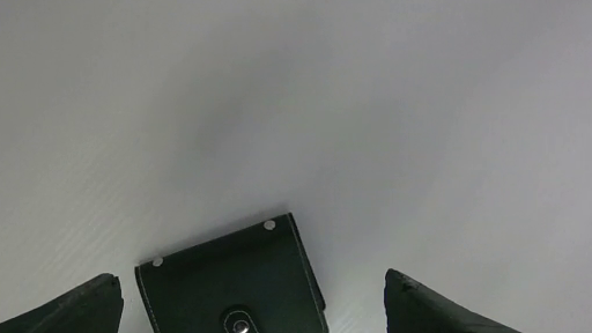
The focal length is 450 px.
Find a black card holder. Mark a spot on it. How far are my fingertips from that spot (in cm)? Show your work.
Where the fingertips would meet: at (250, 284), depth ≈ 14.9 cm
Black card holder: at (232, 301), depth ≈ 27.9 cm
Ahead = object depth − fingertip depth = 27.9 − 14.9 = 13.0 cm
Right of the fingertips ≈ -1.0 cm
Down from the fingertips ≈ 2.7 cm
Straight-line distance = √(ahead² + right² + down²) = √(13.0² + (-1.0)² + 2.7²) = 13.3 cm
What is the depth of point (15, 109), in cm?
27.6
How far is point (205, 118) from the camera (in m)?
0.282
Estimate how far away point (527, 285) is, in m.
0.304
